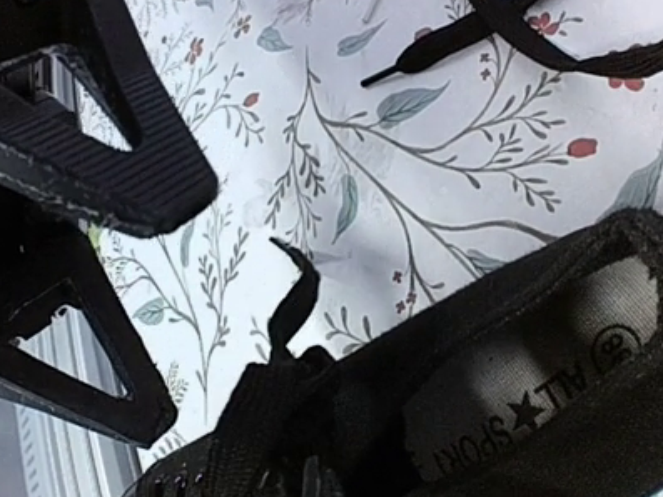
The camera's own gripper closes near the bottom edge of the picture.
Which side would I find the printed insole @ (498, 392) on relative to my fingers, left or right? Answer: right
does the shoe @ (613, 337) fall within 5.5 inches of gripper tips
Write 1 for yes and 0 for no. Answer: 1
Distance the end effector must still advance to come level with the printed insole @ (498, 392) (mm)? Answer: 38
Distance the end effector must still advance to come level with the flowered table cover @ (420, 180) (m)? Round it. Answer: 0.12
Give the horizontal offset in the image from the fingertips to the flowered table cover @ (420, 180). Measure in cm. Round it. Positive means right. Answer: 4
